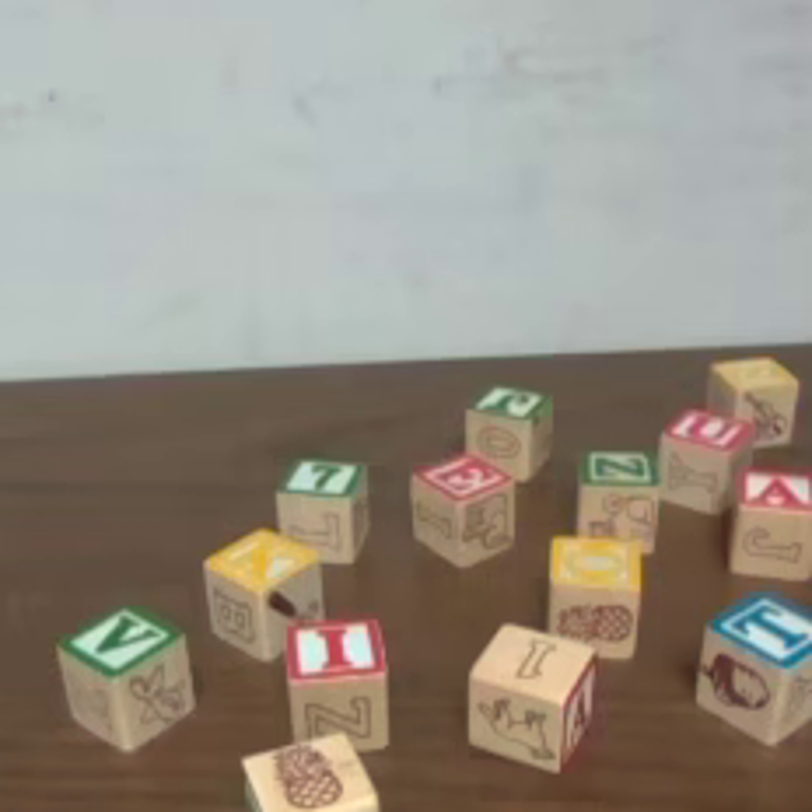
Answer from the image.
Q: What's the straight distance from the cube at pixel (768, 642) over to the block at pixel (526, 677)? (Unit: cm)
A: 7.5 centimetres
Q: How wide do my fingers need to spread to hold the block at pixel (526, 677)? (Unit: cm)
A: 3.9 centimetres
